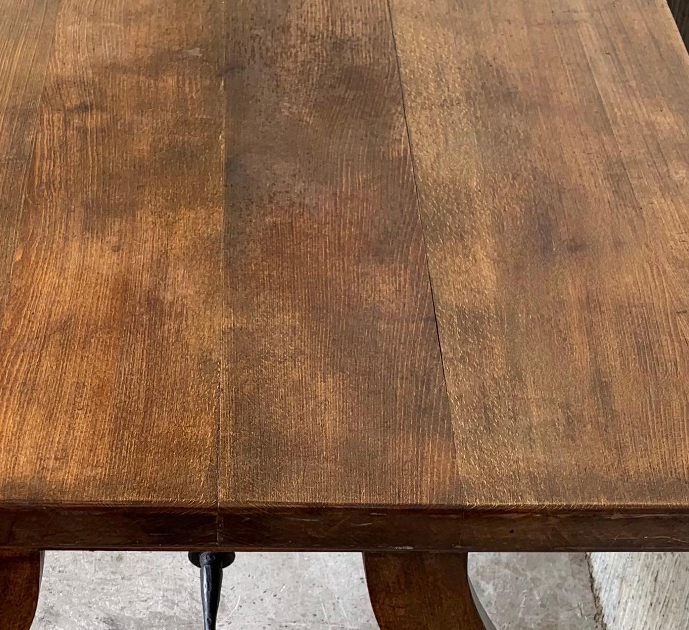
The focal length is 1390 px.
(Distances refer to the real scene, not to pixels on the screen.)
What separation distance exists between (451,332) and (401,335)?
0.04 metres

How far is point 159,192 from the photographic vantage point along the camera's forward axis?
113 centimetres

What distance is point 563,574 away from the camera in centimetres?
185

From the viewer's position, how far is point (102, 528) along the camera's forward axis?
88cm

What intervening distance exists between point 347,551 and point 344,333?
17 centimetres

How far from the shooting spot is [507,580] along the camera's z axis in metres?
1.83

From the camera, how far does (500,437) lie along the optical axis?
930 mm

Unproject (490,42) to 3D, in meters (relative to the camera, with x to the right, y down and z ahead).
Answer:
(0.14, -0.26, 1.34)

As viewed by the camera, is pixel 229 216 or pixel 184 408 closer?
pixel 184 408

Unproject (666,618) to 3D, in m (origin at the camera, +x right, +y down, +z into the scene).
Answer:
(0.34, 0.33, 1.52)

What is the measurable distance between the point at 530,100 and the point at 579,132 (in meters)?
0.06

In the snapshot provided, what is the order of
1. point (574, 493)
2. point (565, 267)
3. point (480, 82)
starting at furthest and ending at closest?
point (480, 82)
point (565, 267)
point (574, 493)

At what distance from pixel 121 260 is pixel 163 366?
0.42 feet

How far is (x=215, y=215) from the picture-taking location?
111 centimetres

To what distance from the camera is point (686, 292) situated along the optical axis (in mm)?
1054

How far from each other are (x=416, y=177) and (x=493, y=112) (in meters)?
0.12

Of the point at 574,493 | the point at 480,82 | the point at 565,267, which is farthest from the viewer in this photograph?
the point at 480,82

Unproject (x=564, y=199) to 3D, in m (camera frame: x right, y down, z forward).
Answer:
(0.18, -0.09, 1.14)

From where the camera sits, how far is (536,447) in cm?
92

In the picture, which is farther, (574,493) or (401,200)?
(401,200)

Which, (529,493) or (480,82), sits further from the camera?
(480,82)

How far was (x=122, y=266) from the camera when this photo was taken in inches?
41.4

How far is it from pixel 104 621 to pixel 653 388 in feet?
3.26
